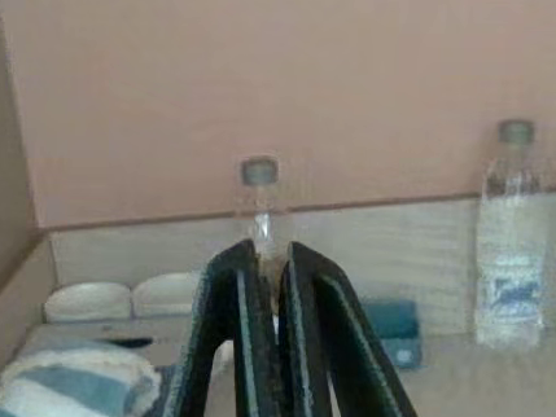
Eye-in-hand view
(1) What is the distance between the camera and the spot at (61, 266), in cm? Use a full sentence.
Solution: Along the camera's viewing axis, the spot at (61, 266) is 87.9 centimeters out.
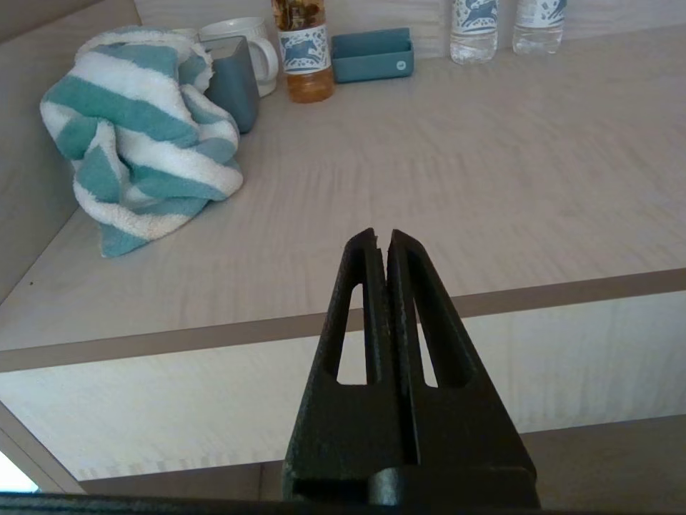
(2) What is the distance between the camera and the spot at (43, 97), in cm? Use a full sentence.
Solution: Along the camera's viewing axis, the spot at (43, 97) is 39.7 centimeters out.
